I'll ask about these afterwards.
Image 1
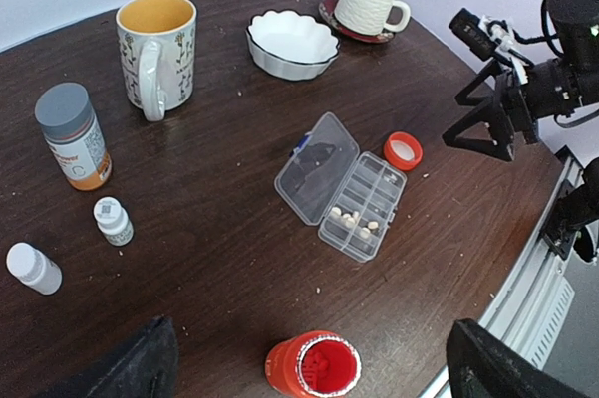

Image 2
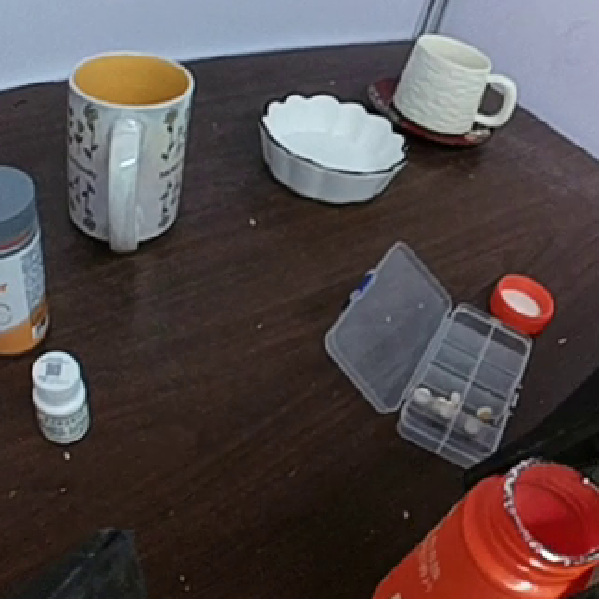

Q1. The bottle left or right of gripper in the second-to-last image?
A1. Left

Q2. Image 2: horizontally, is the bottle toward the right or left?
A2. Right

